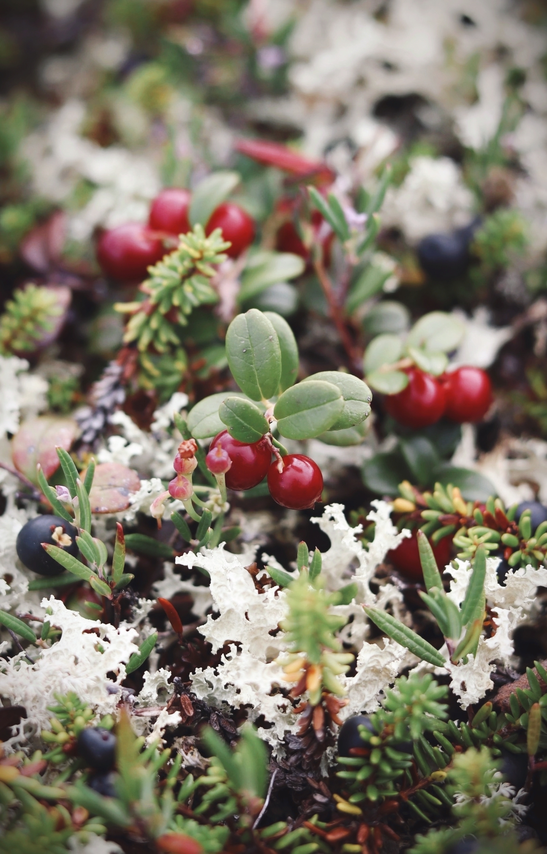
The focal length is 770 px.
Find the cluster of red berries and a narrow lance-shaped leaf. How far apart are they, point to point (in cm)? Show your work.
Cluster of red berries: pixel (161, 231), depth ≈ 12.1 cm
Narrow lance-shaped leaf: pixel (404, 636), depth ≈ 9.2 cm
Offset across the image ≈ 6.5 cm
Depth offset = 12.1 − 9.2 = 2.9 cm
Total distance = √(offset across the image² + depth offset²) = √(6.5² + 2.9²) = 7.1 cm
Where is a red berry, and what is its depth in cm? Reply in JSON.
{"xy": [129, 251], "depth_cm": 11.8}
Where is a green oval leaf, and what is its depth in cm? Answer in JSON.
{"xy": [254, 354], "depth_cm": 9.4}
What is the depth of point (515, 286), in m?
0.14
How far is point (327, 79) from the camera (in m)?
0.16
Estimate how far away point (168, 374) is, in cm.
11.6
